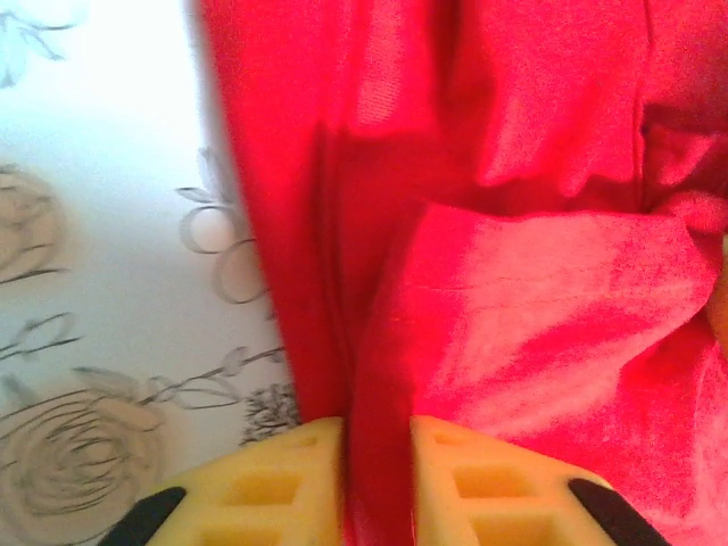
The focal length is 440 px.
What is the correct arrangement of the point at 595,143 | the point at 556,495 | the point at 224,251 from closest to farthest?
the point at 556,495, the point at 224,251, the point at 595,143

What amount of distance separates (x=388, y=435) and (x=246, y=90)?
2.75 inches

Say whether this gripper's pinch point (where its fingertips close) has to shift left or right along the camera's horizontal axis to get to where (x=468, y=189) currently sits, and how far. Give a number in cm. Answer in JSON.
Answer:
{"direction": "right", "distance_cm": 2.1}

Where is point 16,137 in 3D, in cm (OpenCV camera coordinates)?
(-5.2, -2.0, 6.5)

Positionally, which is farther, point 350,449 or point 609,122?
point 609,122

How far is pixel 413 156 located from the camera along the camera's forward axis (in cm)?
9.5

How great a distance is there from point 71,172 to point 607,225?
113 millimetres

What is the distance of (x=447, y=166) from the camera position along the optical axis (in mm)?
99

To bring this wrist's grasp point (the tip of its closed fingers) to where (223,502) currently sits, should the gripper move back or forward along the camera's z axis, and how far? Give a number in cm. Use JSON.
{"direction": "back", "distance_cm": 3.2}

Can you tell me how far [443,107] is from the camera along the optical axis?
0.321ft

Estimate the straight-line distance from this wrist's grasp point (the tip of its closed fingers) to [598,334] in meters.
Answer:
0.06

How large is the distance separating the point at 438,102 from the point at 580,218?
44 millimetres

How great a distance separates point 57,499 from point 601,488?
84 millimetres

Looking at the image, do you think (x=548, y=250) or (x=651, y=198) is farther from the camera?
(x=651, y=198)

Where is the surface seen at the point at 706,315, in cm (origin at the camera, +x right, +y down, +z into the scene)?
(10.3, 1.3, 13.3)

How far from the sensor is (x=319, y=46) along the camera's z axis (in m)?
0.08

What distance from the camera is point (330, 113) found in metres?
0.09

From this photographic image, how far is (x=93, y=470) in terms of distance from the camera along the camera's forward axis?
0.07 meters

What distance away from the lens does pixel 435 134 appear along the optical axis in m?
0.10

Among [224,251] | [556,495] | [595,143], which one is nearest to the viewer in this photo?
[556,495]

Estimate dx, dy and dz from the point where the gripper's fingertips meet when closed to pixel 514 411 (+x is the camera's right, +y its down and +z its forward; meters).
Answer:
(0.034, -0.001, 0.013)

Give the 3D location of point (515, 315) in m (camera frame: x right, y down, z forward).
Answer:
(0.034, 0.010, 0.100)

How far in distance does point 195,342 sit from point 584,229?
0.296 ft

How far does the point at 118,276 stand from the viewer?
0.240 feet

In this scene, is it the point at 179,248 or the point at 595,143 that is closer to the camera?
the point at 179,248

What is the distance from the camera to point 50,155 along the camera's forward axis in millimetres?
67
